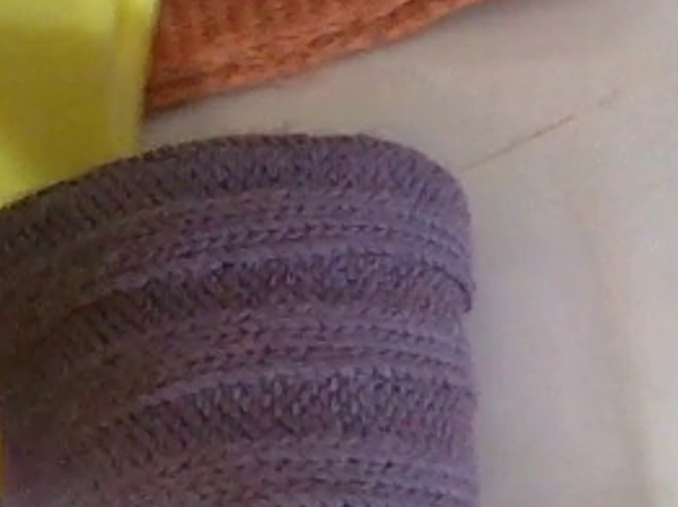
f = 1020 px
Hey, which is nearer the camera, the point at (521, 461) or the purple sock seen at (221, 407)?
Between the point at (521, 461) and the purple sock seen at (221, 407), the one closer to the camera is the purple sock seen at (221, 407).
i need the depth for the point at (498, 122)
In cm, please.
The camera is separated from the point at (498, 122) by 12.3 centimeters.
What depth does the camera see the point at (420, 197) at? In cm, please.
The point at (420, 197) appears at a camera distance of 9.6 centimeters.
How far is the purple sock seen at (221, 407) to the point at (394, 247)? In cm, please.
The straight-line distance between the purple sock seen at (221, 407) and the point at (394, 247) is 2.2 centimeters.
how far the point at (671, 244) from the point at (81, 182)
In cm, please.
The segment joining the point at (671, 244) and the point at (81, 182) has a length of 6.4 centimeters.
Would the point at (671, 244) be farther from the viewpoint than the point at (205, 453)? Return a boolean.
True
Let me check the distance from the point at (205, 453) to the point at (498, 122). In cm, please.
The segment joining the point at (205, 453) and the point at (498, 122) has a length of 6.0 centimeters.
